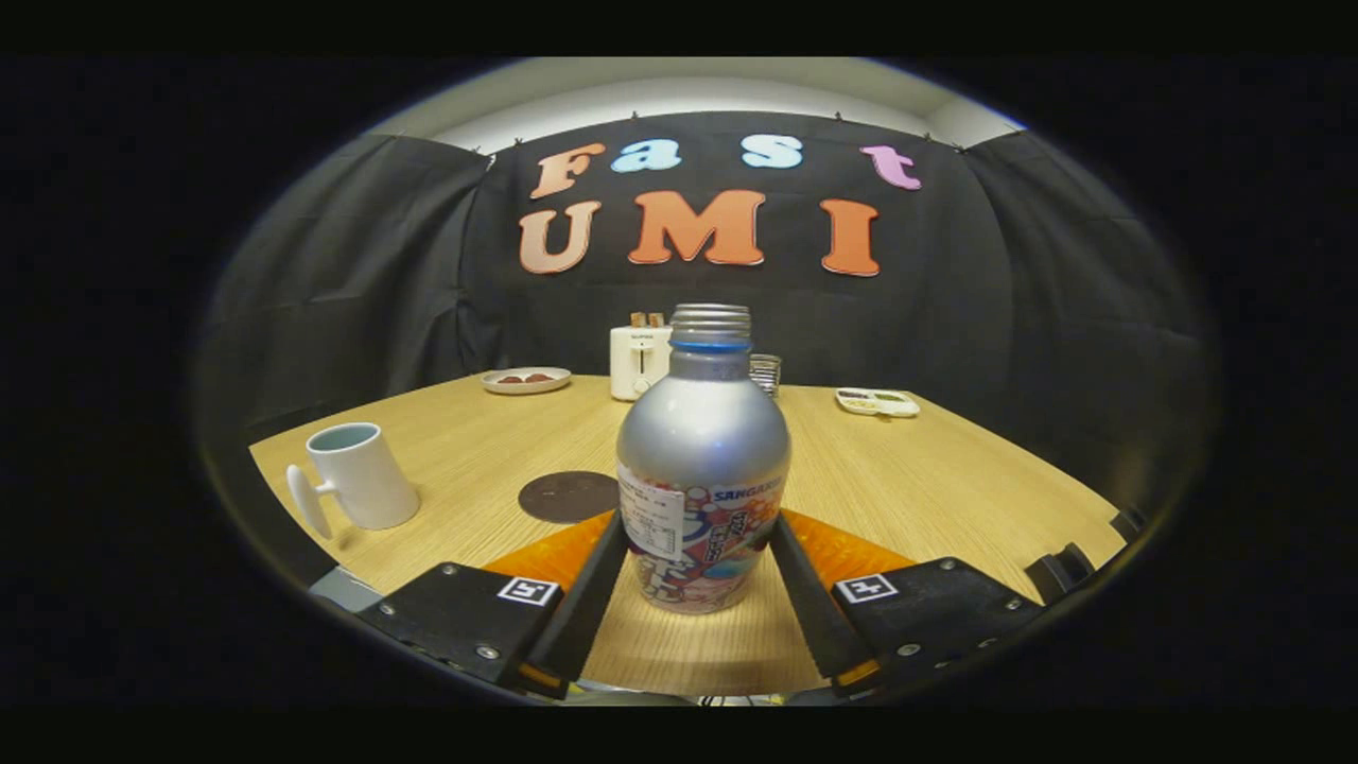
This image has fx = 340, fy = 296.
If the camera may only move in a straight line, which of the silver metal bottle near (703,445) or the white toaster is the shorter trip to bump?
The silver metal bottle
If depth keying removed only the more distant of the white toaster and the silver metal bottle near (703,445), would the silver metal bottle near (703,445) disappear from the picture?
No
